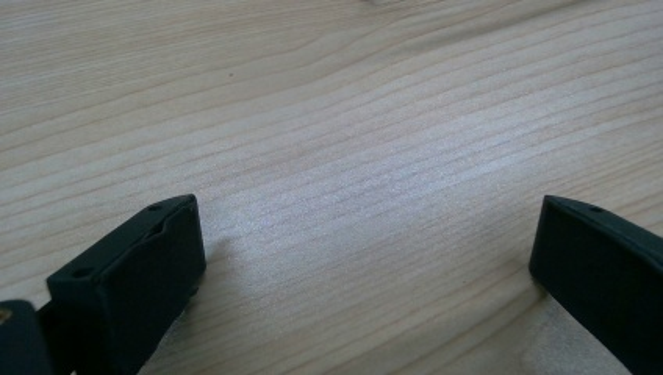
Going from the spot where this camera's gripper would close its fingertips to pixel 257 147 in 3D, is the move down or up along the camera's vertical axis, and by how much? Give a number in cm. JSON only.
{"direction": "up", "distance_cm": 2.1}

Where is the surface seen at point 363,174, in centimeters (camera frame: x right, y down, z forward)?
(1.0, -0.4, 11.1)

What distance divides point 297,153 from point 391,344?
6.4 centimetres

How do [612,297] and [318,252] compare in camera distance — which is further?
[318,252]

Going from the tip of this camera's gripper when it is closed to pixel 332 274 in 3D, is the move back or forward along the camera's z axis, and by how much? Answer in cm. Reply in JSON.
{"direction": "back", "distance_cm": 1.7}

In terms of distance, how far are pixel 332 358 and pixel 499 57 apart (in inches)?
4.95

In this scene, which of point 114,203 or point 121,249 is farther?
point 114,203

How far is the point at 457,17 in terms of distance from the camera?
0.472ft

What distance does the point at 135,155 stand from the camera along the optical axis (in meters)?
0.114

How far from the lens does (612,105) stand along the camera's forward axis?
0.403 feet

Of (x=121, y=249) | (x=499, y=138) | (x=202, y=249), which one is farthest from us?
(x=499, y=138)

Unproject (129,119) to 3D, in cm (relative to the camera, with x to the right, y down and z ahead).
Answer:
(-7.2, -2.4, 12.0)

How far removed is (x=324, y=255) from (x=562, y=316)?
67 mm

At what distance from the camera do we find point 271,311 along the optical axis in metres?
0.092

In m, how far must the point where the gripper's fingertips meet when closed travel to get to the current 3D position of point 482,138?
0.049

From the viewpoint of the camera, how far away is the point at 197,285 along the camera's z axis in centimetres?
9.5

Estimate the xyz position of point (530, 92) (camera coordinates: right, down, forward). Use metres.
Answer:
(0.074, -0.035, 0.126)

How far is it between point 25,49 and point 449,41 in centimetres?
17.1

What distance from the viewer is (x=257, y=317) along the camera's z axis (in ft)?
0.300

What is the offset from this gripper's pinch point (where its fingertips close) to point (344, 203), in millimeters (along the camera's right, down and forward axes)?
(-5, -2, -8)

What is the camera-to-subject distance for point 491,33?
0.459ft

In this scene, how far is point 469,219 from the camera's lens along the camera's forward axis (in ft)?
0.340

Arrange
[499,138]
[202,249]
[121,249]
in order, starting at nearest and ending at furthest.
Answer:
[121,249]
[202,249]
[499,138]

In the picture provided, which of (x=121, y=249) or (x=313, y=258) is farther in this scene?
(x=313, y=258)

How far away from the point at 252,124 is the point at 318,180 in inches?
1.28

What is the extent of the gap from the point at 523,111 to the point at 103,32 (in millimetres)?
170

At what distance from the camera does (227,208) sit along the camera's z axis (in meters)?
0.105
